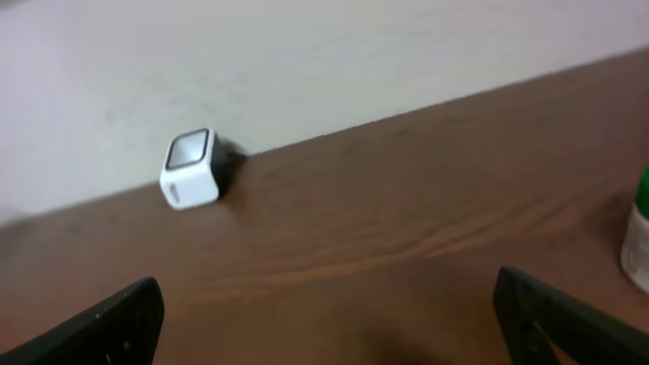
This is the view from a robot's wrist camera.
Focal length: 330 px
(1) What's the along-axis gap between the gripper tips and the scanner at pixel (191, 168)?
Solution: about 386 mm
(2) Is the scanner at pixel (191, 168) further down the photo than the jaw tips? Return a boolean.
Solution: false
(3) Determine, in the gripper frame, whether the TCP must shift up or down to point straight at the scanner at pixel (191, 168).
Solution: down
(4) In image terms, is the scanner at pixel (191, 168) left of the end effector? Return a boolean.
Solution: true
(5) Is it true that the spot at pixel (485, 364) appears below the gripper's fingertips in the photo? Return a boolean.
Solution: true
